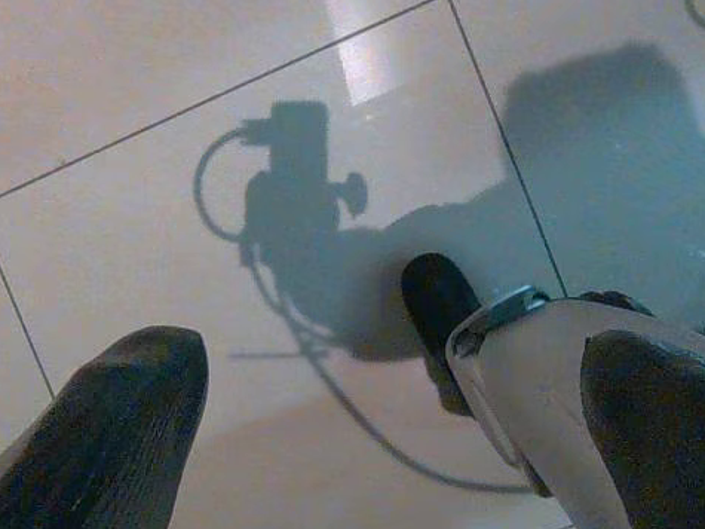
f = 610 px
<question>Give me the range from the camera to the point at [371, 381]. [centimetres]</question>
<answer>63 cm</answer>
<question>Camera distance of the point at [348, 229]? [centimetres]</question>
<answer>62 cm</answer>
<question>Tell me the distance from the camera to the point at [238, 434]. [centimetres]</question>
<answer>64 cm</answer>
<question>What depth would a depth sensor at the camera report for the point at [270, 491]? [centimetres]</question>
<answer>64 cm</answer>
<question>What's the range from the camera to the point at [616, 97]? [centimetres]</question>
<answer>60 cm</answer>
<question>What is the direct line distance between the point at [270, 491] and the point at [616, 97]? [centimetres]</question>
<answer>54 cm</answer>
<question>dist the point at [238, 434] to the point at [348, 229]? [centimetres]</question>
<answer>25 cm</answer>
